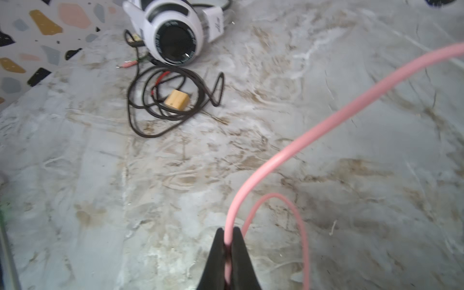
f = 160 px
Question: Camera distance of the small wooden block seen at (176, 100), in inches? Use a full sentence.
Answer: The camera is separated from the small wooden block seen at (176, 100) by 10.7 in.

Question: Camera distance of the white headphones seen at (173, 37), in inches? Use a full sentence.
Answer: The camera is separated from the white headphones seen at (173, 37) by 10.2 in.

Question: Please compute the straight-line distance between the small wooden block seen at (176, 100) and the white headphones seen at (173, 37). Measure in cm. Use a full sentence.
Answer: The white headphones seen at (173, 37) lies at a distance from the small wooden block seen at (176, 100) of about 9.2 cm.

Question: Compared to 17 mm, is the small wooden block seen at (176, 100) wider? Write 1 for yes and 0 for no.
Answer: 1

